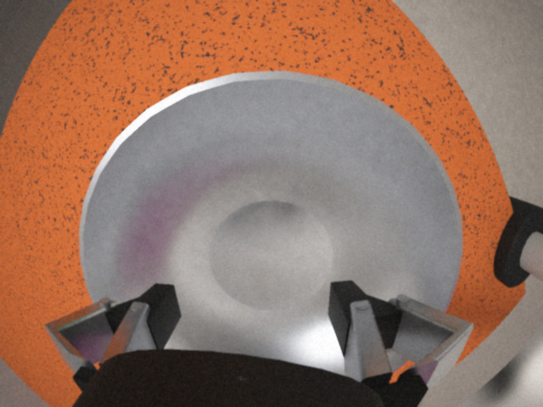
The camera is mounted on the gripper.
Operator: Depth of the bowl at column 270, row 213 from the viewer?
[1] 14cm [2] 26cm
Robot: [1] 14cm
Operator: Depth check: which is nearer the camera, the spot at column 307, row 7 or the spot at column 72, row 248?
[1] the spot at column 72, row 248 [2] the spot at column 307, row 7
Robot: [2] the spot at column 307, row 7
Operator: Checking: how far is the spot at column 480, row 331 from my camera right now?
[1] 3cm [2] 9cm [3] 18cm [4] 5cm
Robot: [3] 18cm
